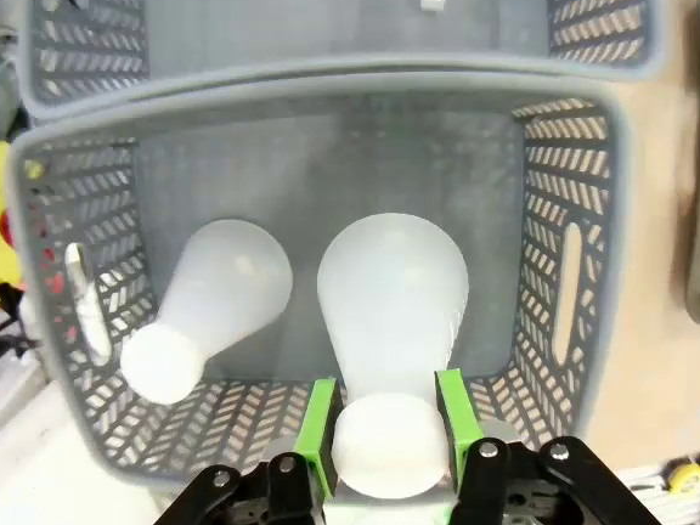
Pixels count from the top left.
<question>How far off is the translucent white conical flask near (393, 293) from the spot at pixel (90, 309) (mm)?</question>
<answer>It's about 201 mm.</answer>
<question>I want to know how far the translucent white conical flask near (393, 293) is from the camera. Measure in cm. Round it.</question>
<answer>19 cm or so.</answer>
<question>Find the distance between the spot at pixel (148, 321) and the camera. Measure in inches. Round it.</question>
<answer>About 13 in from the camera.</answer>
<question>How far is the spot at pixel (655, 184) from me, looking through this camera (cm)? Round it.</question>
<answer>Estimated at 28 cm.</answer>
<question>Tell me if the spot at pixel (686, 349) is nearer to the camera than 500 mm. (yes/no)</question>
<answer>yes</answer>
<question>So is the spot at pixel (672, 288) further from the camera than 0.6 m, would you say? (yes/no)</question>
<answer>no</answer>
